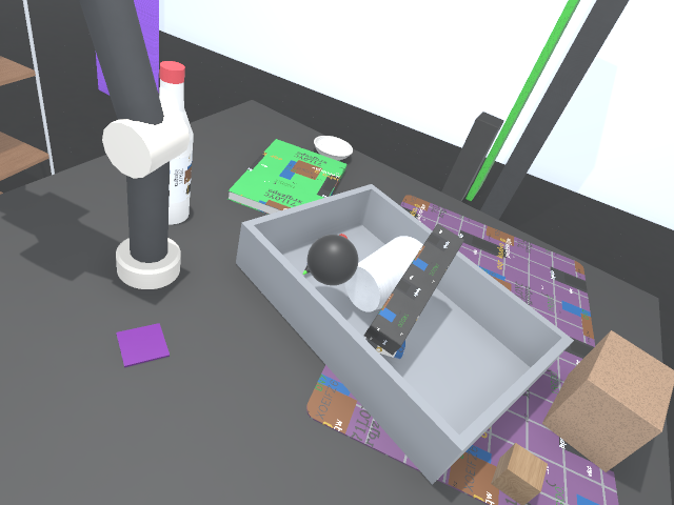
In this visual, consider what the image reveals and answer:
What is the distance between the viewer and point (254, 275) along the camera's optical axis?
0.637 metres

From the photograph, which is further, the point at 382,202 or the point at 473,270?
the point at 382,202

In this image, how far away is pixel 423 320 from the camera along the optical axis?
672 millimetres

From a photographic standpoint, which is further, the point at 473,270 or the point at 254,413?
the point at 473,270

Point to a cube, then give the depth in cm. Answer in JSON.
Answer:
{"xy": [519, 475], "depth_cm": 48.5}

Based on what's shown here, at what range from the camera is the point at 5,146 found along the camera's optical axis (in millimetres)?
1433

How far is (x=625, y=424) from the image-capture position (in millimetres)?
521

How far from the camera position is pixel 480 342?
667mm

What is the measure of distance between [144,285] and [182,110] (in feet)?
0.771

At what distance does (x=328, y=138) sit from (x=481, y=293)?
50.1cm

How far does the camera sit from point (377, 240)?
0.791 metres

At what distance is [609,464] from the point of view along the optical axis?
0.552 meters

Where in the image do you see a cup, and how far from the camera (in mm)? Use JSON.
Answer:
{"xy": [381, 273], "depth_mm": 604}

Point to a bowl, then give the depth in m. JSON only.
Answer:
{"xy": [333, 147], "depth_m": 1.006}

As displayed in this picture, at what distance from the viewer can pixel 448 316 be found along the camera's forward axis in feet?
2.269

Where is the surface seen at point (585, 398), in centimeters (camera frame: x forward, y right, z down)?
(53.9, 28.2, 16.6)

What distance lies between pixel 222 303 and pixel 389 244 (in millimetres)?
243

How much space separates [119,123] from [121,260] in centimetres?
19.0

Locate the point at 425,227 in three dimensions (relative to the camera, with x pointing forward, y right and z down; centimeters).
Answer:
(72.4, 13.7, -3.8)

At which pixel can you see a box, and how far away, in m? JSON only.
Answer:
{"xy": [612, 402], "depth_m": 0.521}

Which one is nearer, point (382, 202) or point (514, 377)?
point (514, 377)
